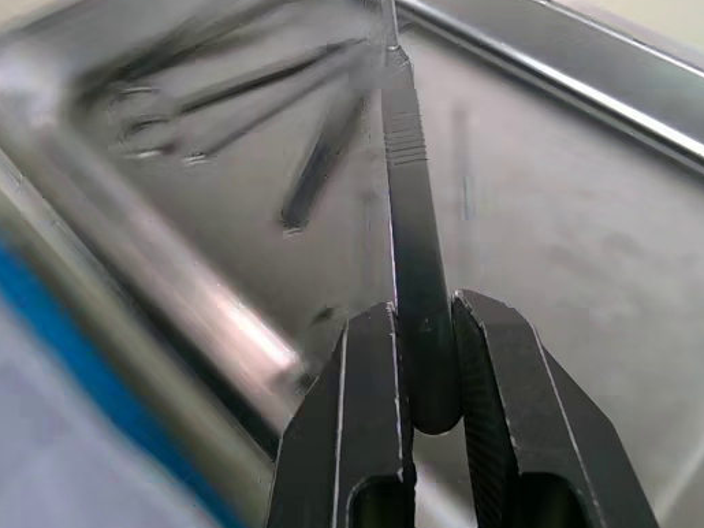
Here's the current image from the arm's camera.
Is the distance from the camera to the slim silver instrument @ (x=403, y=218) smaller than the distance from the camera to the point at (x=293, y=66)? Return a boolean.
True

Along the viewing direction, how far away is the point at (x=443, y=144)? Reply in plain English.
Along the camera's viewing axis, the point at (x=443, y=144) is 21.1 centimeters out.

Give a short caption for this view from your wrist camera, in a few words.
Gripper jaws around a slim instrument

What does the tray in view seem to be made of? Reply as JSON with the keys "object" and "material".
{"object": "tray", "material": "metal"}

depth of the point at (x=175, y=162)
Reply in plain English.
The point at (x=175, y=162) has a depth from the camera of 20.7 centimeters.

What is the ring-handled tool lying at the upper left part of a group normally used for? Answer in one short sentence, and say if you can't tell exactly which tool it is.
It looks like scissors or a clamp, so it would be for cutting or gripping, but it's too blurry to tell which.

